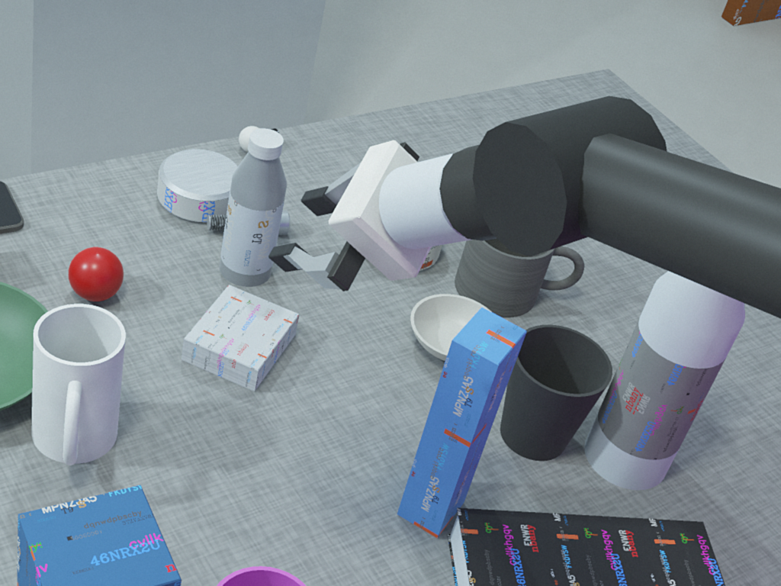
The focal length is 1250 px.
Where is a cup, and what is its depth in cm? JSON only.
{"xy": [544, 409], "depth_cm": 103.8}
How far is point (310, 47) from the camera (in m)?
2.46
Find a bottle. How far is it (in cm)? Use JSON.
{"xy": [662, 381], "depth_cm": 100.6}
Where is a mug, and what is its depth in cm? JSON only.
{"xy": [76, 384], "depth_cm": 92.3}
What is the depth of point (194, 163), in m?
1.26
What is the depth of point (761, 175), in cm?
320.8
